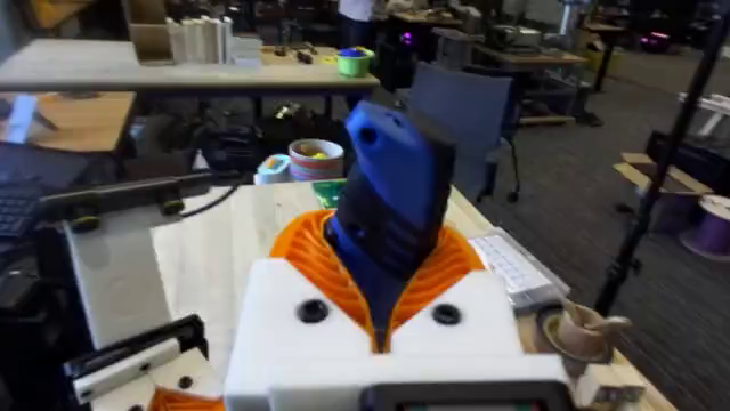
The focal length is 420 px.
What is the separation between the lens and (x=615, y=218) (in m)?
2.757

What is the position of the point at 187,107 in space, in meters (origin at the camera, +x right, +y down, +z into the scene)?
(-1.263, -0.638, 2.891)

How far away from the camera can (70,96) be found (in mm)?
1408

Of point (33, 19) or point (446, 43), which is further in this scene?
point (446, 43)

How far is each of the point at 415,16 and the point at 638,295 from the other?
3168mm

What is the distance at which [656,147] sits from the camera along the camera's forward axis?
3.138m

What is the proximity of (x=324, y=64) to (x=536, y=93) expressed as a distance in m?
2.602

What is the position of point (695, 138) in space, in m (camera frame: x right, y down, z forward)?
(2.363, -0.446, 3.032)

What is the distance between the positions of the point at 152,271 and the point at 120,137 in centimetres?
103.7

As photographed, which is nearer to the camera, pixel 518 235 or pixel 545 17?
pixel 518 235

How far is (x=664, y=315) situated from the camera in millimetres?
2041

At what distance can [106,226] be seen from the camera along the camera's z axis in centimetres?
33.8

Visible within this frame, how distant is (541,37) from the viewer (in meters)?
3.838

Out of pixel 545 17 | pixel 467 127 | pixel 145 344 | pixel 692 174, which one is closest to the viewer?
pixel 145 344

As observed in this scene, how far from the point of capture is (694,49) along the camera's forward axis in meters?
5.139

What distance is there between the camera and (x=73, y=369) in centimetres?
30.5

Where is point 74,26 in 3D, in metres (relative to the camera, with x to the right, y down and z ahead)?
(-2.339, -1.372, 3.301)

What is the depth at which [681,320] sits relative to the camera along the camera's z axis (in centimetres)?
202.2

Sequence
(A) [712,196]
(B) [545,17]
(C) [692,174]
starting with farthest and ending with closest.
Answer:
(B) [545,17]
(C) [692,174]
(A) [712,196]

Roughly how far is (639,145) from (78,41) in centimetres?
455.3

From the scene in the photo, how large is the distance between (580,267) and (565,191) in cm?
92.4

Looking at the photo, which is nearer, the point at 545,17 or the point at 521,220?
the point at 521,220

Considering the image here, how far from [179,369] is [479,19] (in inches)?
158.87
